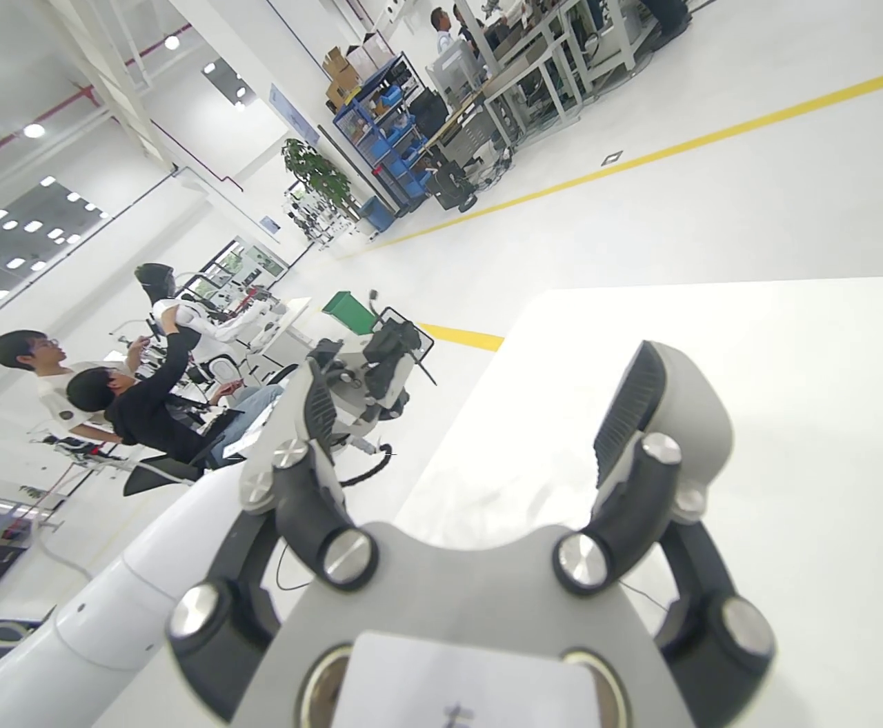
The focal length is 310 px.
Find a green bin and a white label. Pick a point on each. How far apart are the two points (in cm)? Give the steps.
Green bin: at (341, 307), depth ~ 249.5 cm
White label: at (400, 681), depth ~ 4.5 cm
Offset in the image plane ~ 106.6 cm
Depth offset = 249.5 - 4.5 = 245.0 cm
Distance = sqrt(offset in the image plane**2 + depth offset**2) = sqrt(106.6**2 + 245.0**2) = 267.2 cm
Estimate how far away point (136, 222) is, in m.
5.13
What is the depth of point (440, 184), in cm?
362.7
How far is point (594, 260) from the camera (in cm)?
166.0
